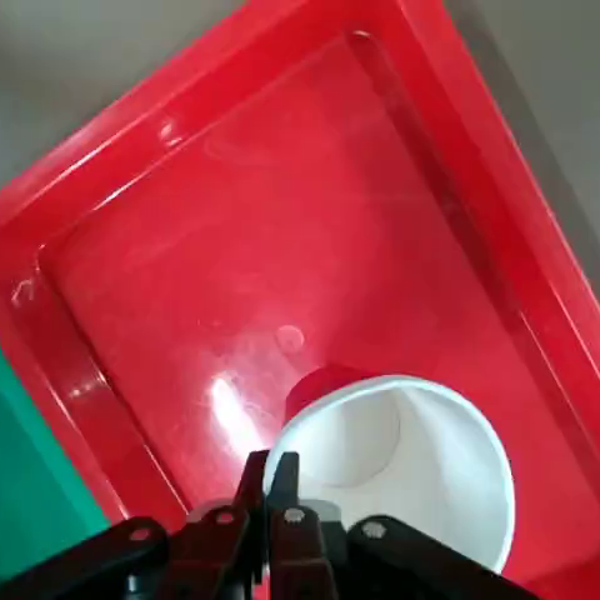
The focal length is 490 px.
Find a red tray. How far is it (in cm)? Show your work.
Position in the image: (310, 199)
Edges: (97, 497), (569, 250)
Span in the image = √((569 - 97)² + (497 - 250)²) = 533 px
Physical span ≈ 25.7 cm
Depth = focal length · physical span / span in the image = 490 · 25.7 / 533 = 23.6 cm
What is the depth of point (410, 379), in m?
0.133
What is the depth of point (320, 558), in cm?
8.8
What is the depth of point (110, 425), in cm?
26.8
